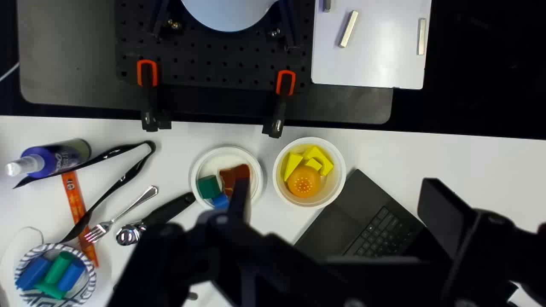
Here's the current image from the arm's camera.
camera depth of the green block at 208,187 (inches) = 25.5
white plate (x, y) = 225,158
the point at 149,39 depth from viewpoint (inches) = 23.6
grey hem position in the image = Not in this picture.
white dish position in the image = 341,181
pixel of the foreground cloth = Can't see any foreground cloth.
